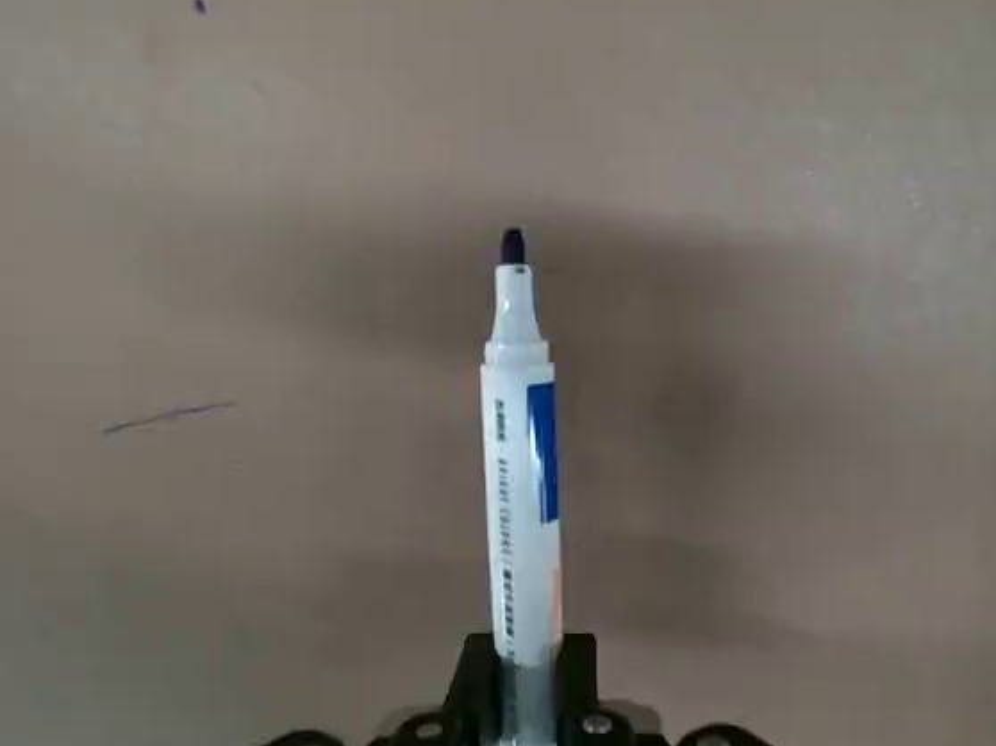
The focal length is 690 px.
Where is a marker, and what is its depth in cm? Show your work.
Position in the image: (518, 373)
Opposite edges: (487, 539), (559, 536)
Size in the image = √((559 − 487)² + (539 − 536)²) = 72 px
Actual size ≈ 1.4 cm
Depth = focal length × actual size ÷ size in the image = 690 × 1.4 ÷ 72 = 13.4 cm
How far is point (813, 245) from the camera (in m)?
0.162
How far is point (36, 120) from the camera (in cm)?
19.1
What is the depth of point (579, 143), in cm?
16.7
